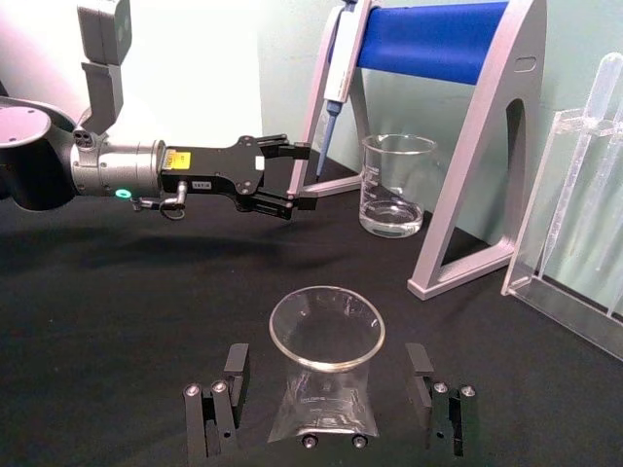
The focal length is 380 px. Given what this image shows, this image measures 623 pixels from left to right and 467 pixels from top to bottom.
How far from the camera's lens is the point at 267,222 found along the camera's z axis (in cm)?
54.1

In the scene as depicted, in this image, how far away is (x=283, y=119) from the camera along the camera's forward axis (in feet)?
3.172

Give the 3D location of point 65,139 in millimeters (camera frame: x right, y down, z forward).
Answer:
(-218, -84, 340)

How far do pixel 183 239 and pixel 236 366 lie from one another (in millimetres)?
375

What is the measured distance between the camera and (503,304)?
38.6 cm

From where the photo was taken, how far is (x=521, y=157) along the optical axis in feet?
1.248

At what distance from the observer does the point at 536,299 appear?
381 mm

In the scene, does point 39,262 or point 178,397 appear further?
point 39,262

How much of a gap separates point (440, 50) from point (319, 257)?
0.254 meters

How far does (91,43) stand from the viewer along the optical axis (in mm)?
259

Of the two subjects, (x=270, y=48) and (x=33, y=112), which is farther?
(x=270, y=48)

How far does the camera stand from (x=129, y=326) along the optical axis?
0.355 m

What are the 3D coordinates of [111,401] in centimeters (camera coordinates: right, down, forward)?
(-14.8, 12.5, 28.4)

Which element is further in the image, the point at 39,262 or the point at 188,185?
the point at 39,262

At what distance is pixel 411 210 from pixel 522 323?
0.192 meters

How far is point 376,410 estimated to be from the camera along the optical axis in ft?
0.921

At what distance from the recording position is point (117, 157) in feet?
1.121

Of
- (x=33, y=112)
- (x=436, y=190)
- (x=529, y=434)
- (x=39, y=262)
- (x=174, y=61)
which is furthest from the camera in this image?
(x=174, y=61)

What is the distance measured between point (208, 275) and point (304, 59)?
1.874 ft

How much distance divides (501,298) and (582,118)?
0.601 feet

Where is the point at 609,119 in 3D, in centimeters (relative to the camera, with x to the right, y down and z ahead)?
(23.7, -9.1, 30.0)

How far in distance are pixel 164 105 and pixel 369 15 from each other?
26.89 inches

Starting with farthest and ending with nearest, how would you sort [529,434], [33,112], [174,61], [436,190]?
[174,61], [436,190], [33,112], [529,434]
